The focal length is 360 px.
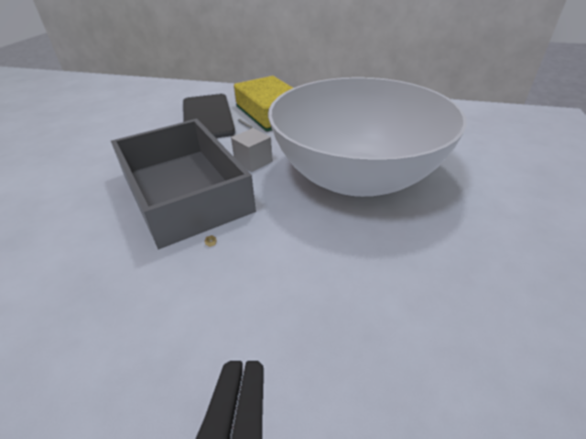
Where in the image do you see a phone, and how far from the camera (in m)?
(211, 113), 0.524 m

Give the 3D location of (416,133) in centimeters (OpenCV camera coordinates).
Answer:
(14.2, -10.0, 41.3)

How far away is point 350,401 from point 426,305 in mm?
95

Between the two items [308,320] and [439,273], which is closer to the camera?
[308,320]

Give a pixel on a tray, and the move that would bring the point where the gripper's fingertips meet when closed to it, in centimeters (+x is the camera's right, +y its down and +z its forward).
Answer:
(182, 172), offset (-11.5, -9.5, 31.7)

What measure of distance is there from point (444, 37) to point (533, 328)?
2.235ft

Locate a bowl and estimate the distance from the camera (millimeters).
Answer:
(365, 133), 446 millimeters

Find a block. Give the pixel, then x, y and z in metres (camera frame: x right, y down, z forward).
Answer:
[252, 149], at (-0.046, -0.078, 0.400)

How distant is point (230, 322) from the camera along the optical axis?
0.262m

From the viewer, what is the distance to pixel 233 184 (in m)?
0.326

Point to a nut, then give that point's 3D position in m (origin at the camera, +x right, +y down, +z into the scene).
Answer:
[211, 239], at (-0.074, 0.018, 0.328)

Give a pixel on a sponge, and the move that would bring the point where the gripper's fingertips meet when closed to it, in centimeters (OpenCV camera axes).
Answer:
(259,98), offset (-3.3, -20.7, 39.7)

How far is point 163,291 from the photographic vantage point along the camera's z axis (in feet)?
0.937

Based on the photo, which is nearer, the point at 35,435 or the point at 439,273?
the point at 35,435

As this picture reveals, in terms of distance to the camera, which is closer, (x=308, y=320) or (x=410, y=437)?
(x=410, y=437)

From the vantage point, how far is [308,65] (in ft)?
2.777

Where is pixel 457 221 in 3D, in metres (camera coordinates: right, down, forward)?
(0.157, 0.002, 0.341)

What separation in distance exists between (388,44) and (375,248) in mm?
625

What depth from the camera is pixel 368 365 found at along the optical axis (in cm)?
23.5

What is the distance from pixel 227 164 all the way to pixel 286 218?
8.4cm

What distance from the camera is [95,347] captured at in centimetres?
24.9

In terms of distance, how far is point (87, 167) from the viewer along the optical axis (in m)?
0.433

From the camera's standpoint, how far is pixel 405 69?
2.618 ft
